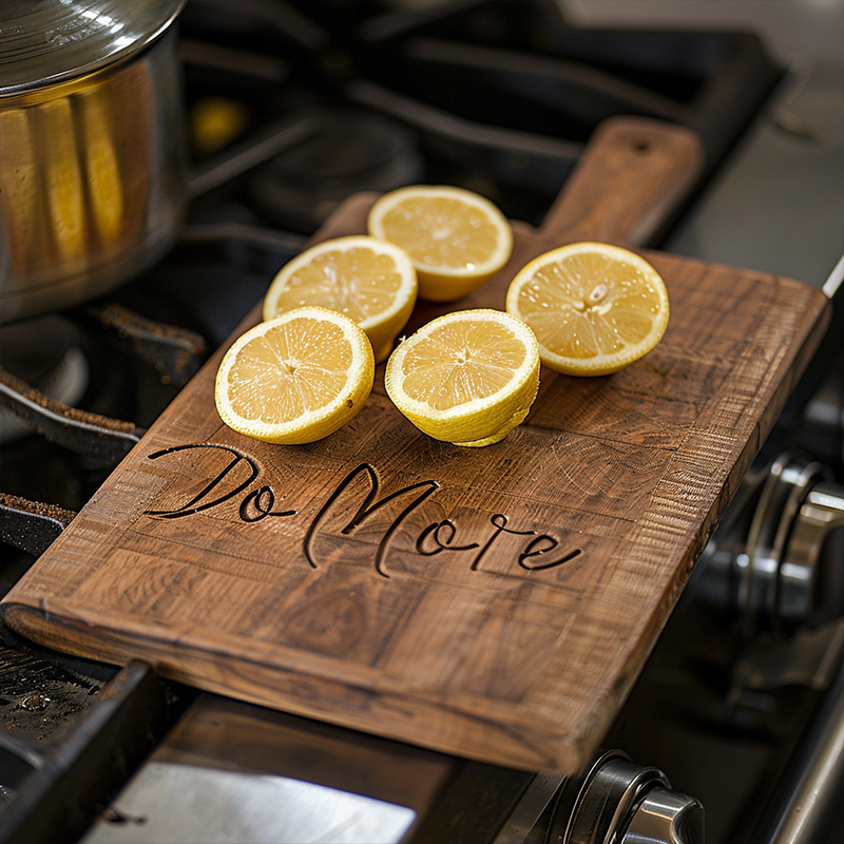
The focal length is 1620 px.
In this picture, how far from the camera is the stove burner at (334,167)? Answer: 31.9 in
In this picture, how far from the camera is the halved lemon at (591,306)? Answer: 25.2 in
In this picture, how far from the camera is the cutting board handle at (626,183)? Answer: 29.4 in
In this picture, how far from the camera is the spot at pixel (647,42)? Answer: 34.1 in
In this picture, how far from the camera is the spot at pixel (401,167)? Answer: 32.3 in
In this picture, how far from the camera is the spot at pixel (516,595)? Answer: 22.0 in
